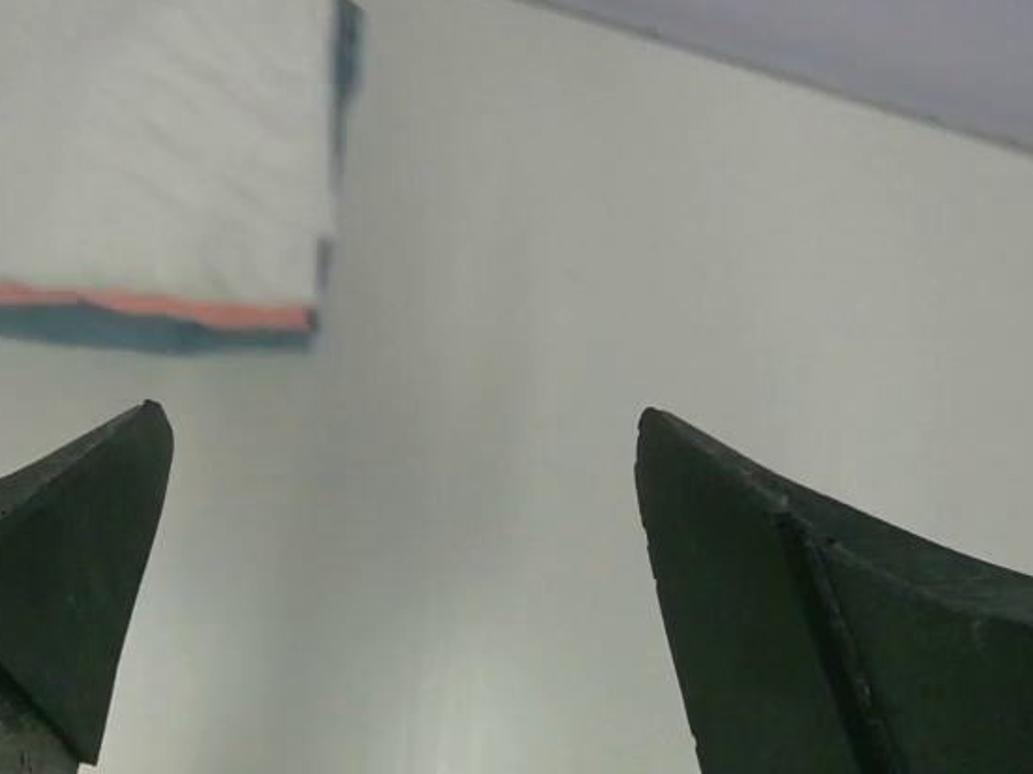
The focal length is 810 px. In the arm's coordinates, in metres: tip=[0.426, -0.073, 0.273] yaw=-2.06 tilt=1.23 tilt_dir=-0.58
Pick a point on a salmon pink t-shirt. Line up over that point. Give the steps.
Salmon pink t-shirt: pixel (47, 297)
Going straight down, the gripper lands at: (263, 535)
Offset right in the picture: about -0.103 m
Offset up in the picture: about 0.090 m
Picture right, in the arm's axes = (cos(yaw), sin(yaw)) = (cos(-2.06), sin(-2.06)) = (-0.470, -0.883)
Picture up, in the arm's axes = (-sin(yaw), cos(yaw)) = (0.883, -0.470)
Move = offset right * picture right + offset up * picture up = -0.103 * (-0.470, -0.883) + 0.090 * (0.883, -0.470) = (0.128, 0.049) m
Target = tip + move = (0.426, -0.073) + (0.128, 0.049) = (0.554, -0.024) m
Length of the move = sqrt(0.128^2 + 0.049^2) = 0.137 m
Lined up to begin with (within 0.02 m)? 0.137 >= 0.02, so no
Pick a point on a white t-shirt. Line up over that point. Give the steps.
White t-shirt: pixel (30, 79)
Going straight down, the gripper lands at: (263, 535)
Offset right in the picture: about -0.122 m
Offset up in the picture: about 0.187 m
Picture right, in the arm's axes = (cos(yaw), sin(yaw)) = (cos(-2.06), sin(-2.06)) = (-0.470, -0.883)
Picture up, in the arm's axes = (-sin(yaw), cos(yaw)) = (0.883, -0.470)
Move = offset right * picture right + offset up * picture up = -0.122 * (-0.470, -0.883) + 0.187 * (0.883, -0.470) = (0.222, 0.020) m
Target = tip + move = (0.426, -0.073) + (0.222, 0.020) = (0.648, -0.053) m
Length of the move = sqrt(0.222^2 + 0.020^2) = 0.223 m
Lined up to begin with (within 0.02 m)? 0.223 >= 0.02, so no
